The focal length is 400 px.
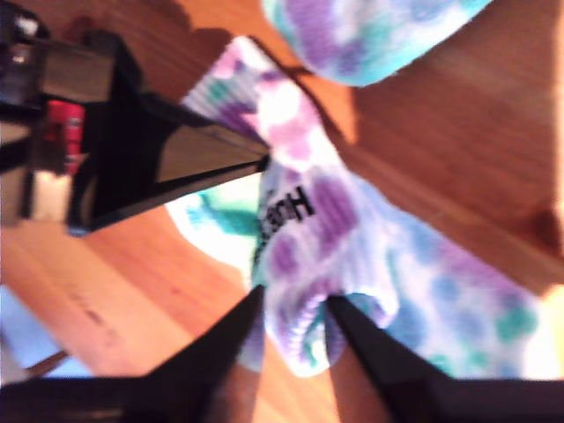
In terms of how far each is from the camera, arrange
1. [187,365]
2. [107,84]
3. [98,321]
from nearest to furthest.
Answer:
[187,365], [107,84], [98,321]

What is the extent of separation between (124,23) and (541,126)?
7.80 inches

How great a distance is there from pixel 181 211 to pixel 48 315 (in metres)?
0.167

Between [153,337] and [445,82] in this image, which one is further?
[153,337]

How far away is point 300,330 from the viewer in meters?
0.117

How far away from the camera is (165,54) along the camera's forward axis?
0.202 meters

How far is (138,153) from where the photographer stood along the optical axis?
0.466ft

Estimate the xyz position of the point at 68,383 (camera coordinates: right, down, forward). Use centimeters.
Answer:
(-3.1, 2.4, 5.7)

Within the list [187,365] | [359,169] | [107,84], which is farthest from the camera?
[359,169]

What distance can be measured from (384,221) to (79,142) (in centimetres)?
10.6

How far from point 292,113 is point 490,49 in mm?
74

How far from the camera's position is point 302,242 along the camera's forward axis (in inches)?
5.16

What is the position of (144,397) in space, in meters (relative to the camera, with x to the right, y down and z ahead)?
(-0.019, 0.025, 0.054)

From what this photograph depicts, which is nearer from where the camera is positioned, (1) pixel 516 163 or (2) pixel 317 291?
(2) pixel 317 291

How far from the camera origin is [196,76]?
19.6 centimetres

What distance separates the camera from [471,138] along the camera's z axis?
148 mm

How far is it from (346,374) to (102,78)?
0.324 ft

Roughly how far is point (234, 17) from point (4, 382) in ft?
1.095

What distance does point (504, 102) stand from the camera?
5.55 inches

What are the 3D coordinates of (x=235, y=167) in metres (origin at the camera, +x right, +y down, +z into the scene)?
(-0.021, -0.018, 0.166)

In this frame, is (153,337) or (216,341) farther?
(153,337)

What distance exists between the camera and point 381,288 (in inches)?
4.42

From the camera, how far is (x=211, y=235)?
195mm
